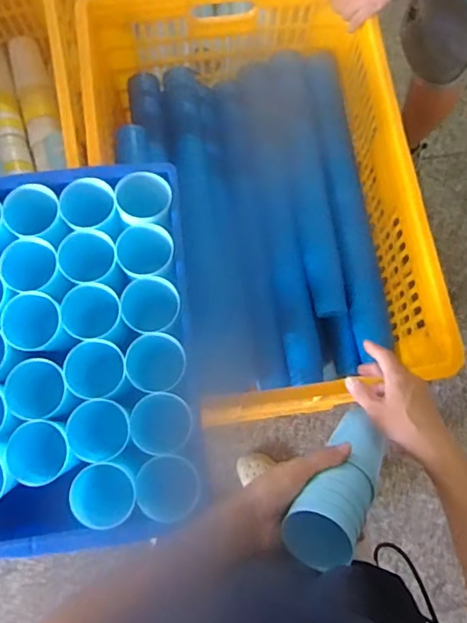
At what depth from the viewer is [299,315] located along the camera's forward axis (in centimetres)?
89.4

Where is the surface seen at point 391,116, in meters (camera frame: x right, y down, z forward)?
(0.228, -0.282, 0.756)

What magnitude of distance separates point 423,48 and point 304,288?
58.9cm

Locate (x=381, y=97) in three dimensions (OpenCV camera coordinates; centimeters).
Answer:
(21.9, -31.8, 77.6)

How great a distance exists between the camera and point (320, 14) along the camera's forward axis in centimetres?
86.7

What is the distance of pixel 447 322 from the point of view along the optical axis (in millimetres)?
678

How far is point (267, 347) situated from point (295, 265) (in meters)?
0.147

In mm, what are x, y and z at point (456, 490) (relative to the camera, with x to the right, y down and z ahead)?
(193, 154, 464)

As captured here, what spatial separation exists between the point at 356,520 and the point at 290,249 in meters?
0.495

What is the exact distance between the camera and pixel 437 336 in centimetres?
69.9

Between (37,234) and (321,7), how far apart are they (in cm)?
61.9

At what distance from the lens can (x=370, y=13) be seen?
0.769m

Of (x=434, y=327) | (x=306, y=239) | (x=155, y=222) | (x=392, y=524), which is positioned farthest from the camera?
(x=392, y=524)

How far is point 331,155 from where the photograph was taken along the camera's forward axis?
35.40 inches

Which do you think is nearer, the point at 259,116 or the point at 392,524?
the point at 259,116

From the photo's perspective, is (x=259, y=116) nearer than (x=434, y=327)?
No

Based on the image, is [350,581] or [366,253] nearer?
[350,581]

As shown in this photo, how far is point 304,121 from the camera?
35.59 inches

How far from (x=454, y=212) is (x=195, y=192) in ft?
2.975

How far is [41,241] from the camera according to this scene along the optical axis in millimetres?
573

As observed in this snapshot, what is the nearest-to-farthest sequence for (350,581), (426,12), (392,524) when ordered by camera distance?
(350,581)
(426,12)
(392,524)

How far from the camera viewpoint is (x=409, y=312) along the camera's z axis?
79.9 cm

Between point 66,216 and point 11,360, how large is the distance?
0.550ft
